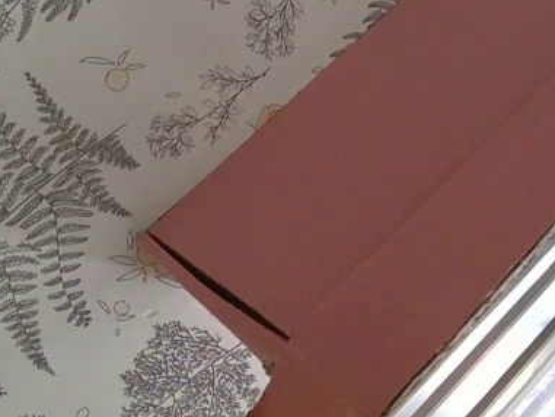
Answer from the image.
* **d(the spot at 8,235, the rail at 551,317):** 28.9 cm
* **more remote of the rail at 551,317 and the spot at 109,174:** The rail at 551,317
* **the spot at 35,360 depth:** 21.3 cm
